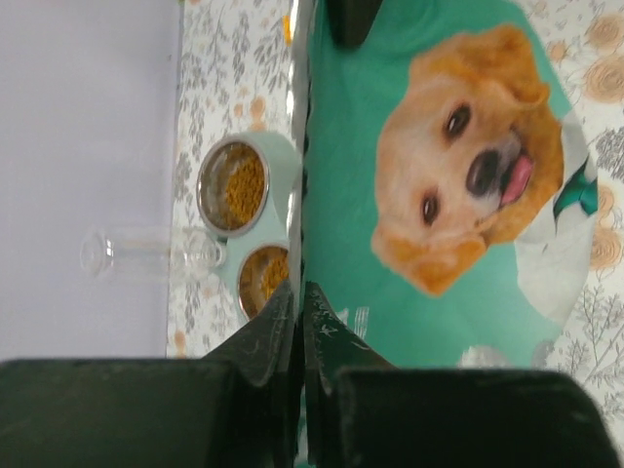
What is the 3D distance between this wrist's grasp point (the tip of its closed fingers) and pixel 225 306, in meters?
0.500

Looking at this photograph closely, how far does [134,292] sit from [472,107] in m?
0.634

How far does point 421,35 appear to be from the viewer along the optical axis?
14.8 centimetres

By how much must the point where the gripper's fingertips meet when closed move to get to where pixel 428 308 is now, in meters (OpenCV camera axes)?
(0.056, 0.013, 0.036)

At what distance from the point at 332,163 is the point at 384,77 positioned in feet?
0.118

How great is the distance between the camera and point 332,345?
0.290 feet

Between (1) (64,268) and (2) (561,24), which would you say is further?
(1) (64,268)

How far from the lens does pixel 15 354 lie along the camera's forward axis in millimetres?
536

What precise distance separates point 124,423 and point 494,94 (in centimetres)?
17.7

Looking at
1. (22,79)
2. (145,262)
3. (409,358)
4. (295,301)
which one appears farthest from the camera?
(22,79)

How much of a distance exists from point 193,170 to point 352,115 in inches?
22.68

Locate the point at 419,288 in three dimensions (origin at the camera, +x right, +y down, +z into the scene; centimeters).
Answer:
(4.7, 2.4, 18.3)

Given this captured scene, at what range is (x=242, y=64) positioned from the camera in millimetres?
619

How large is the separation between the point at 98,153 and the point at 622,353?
26.71 inches

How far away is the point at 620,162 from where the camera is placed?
1.179 feet

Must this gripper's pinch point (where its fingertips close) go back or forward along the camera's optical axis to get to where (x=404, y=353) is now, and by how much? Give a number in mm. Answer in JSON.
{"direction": "forward", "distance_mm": 29}

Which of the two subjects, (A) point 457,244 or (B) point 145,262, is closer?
(A) point 457,244

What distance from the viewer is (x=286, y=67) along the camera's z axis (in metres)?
0.572

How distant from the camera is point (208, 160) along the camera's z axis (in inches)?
22.85

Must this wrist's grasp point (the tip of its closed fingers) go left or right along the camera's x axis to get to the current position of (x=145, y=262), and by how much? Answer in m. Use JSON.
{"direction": "left", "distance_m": 0.182}

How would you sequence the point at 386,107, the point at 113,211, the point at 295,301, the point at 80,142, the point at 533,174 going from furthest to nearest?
the point at 113,211, the point at 80,142, the point at 533,174, the point at 386,107, the point at 295,301

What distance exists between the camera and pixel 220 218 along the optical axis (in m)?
0.580

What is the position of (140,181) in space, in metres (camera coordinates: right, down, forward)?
(-0.280, -0.085, 0.681)

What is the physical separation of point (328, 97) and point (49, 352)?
23.97 inches

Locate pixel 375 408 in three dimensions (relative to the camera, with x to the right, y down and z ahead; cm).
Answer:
(0.5, 1.3, 3.2)

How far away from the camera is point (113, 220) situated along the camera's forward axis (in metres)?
0.642
